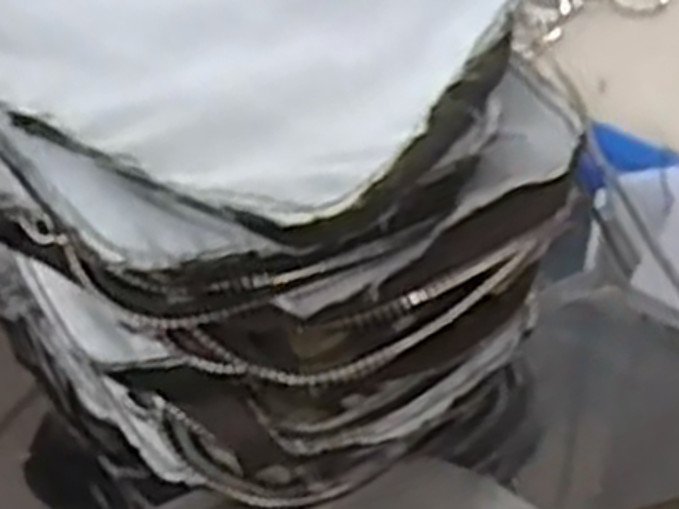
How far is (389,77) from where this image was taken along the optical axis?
12.92 inches

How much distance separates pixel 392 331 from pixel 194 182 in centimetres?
6.4

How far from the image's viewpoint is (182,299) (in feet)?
1.048

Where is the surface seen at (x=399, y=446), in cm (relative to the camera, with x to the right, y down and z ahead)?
(1.8, 5.6, 38.2)

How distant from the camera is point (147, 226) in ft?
0.970

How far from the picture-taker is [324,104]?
0.322m

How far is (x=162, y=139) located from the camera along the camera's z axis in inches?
12.12

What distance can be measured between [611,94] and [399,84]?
21.9cm

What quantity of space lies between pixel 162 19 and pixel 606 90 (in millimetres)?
240

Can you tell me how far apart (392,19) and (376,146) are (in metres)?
0.050

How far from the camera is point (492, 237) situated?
0.327m

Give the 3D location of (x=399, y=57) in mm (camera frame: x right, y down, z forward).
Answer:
(15, -50, 334)

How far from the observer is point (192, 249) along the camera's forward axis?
0.297 meters

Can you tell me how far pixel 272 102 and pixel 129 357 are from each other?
0.082 m

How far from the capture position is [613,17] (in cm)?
55.1

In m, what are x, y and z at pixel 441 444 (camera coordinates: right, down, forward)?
(0.032, 0.060, 0.411)

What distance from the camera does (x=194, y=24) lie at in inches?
13.26

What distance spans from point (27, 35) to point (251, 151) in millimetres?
65
